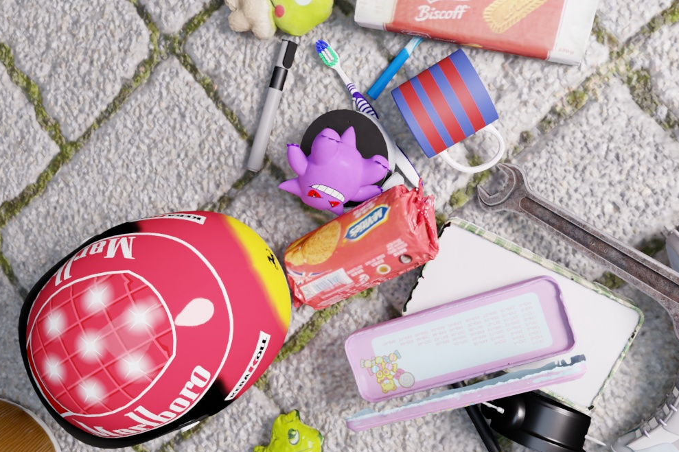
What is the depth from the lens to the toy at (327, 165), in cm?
59.3
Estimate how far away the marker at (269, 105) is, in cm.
66.8
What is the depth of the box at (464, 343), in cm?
55.8
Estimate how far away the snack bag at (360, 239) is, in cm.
60.9
